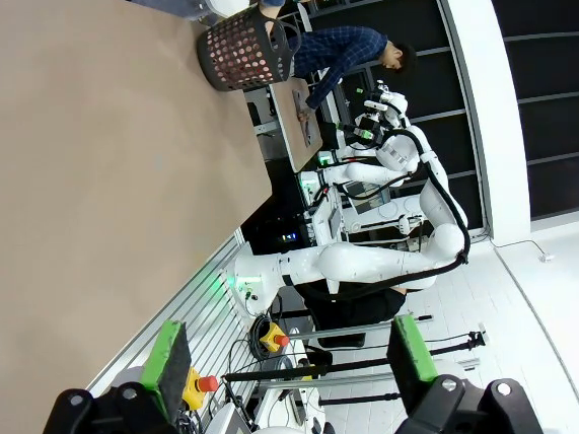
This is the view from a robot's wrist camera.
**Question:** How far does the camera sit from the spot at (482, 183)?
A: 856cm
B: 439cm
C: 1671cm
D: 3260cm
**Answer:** B

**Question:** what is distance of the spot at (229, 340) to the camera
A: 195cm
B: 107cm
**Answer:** B

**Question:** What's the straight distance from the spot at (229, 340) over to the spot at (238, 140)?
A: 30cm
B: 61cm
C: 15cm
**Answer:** B

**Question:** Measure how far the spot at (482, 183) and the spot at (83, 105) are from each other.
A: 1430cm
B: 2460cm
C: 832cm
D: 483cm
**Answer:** D

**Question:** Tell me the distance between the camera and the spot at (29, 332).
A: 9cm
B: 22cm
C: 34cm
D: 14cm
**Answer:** C

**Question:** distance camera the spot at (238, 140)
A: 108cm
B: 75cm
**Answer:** A

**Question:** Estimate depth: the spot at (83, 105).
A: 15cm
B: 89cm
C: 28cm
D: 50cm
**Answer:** D

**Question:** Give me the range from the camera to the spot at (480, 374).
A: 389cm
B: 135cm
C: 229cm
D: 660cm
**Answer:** C

